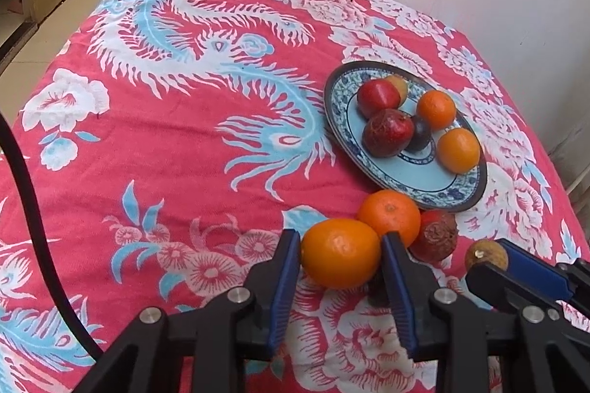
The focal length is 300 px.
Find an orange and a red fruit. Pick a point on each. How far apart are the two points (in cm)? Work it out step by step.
Orange: at (341, 249), depth ≈ 11.5 cm
Red fruit: at (387, 133), depth ≈ 18.1 cm
Difference across the image ≈ 6.0 cm
Depth difference = 18.1 - 11.5 = 6.6 cm
Distance = √(difference across the image² + depth difference²) = √(6.0² + 6.6²) = 8.9 cm
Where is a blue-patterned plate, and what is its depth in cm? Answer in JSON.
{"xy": [417, 175], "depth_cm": 20.8}
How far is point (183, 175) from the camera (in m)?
0.140
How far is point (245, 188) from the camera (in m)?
0.151
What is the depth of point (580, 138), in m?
0.859
